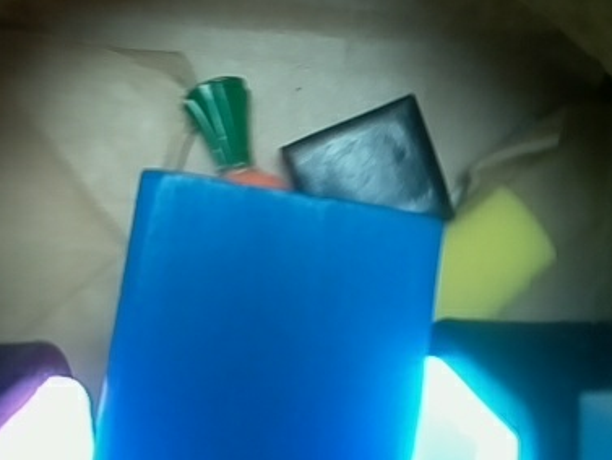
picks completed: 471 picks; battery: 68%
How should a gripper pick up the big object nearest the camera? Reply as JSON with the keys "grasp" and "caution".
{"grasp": "close the jaws on its left and right sides", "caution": "lift it straight up to avoid knocking the items behind it"}
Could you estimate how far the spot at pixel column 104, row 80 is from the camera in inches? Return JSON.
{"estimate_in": 7.3}
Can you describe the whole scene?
A large blue block-like object fills the middle of the view, with a dark square object, a green tapered item and a yellow piece behind it. They are on a pale brown, papery-looking surface, and bright glare shows at the lower left and lower right.
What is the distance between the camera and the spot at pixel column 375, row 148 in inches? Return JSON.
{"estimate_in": 7.4}
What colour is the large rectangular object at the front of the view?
The large rectangular object is blue.
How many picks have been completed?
471 picks have been completed.
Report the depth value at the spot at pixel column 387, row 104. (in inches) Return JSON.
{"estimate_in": 7.6}
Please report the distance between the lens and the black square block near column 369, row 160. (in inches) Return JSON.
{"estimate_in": 7.4}
